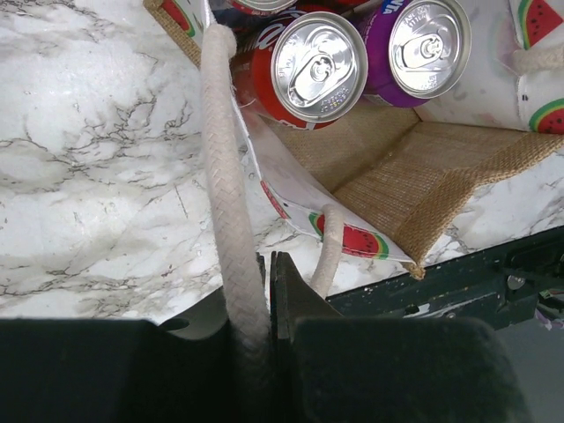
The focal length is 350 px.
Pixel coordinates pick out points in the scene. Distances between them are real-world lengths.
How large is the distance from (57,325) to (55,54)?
0.911ft

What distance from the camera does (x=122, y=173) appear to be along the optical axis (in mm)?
276

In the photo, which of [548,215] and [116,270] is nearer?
[116,270]

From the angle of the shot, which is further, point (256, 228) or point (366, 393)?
point (256, 228)

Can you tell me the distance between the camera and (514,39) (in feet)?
0.63

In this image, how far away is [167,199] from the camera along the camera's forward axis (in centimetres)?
29.2

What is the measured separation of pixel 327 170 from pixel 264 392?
26.0 centimetres

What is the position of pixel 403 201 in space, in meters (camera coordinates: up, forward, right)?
(0.010, 0.221, 0.076)

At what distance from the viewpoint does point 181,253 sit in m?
0.31

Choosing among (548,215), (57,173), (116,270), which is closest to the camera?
(57,173)

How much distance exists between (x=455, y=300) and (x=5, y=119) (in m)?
0.48

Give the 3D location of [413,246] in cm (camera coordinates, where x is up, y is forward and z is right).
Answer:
(-1.7, 19.6, 7.3)

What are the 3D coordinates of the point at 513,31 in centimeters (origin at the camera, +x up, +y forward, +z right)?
(10.3, 19.0, 12.7)

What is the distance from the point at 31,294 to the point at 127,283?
0.248 feet

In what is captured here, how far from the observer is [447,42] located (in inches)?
7.58

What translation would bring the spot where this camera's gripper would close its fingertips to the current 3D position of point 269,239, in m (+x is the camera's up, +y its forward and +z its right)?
(-0.003, 0.181, -0.008)

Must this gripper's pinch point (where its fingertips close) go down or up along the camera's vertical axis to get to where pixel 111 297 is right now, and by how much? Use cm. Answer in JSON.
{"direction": "down", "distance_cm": 5.4}

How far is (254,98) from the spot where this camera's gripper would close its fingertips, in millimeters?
95

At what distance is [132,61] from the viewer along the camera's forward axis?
0.832ft

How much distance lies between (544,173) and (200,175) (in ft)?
1.27

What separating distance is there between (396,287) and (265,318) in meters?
0.35

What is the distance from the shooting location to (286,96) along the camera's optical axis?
6.98 inches

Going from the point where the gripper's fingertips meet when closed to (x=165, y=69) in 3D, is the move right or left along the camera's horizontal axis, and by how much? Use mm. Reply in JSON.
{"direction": "left", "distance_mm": 84}

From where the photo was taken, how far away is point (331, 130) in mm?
309

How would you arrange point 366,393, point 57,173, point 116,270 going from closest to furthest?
point 366,393 < point 57,173 < point 116,270

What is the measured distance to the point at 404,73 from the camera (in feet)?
0.63

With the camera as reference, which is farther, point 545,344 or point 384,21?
point 545,344
